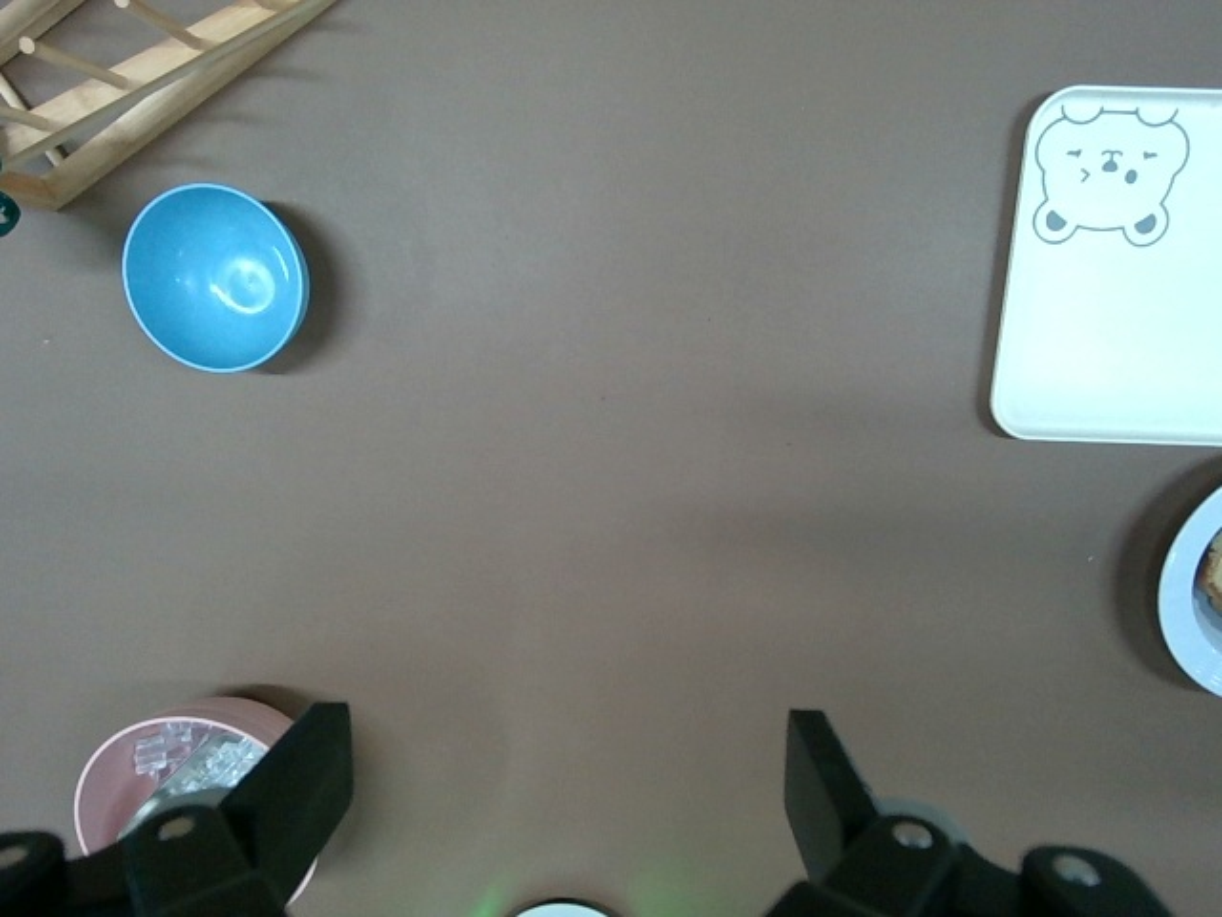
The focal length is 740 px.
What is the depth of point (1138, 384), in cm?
59.5
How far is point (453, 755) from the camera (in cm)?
67.5
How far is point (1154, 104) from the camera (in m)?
0.551
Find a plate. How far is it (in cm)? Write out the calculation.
Location: (1110, 342)
Opposite edges: (1106, 86), (1106, 440)
Size in the image = 440 - 86 = 354 px
Real size ≈ 27.0 cm
Distance = focal length * real size / size in the image = 740 * 27.0 / 354 = 56.4 cm
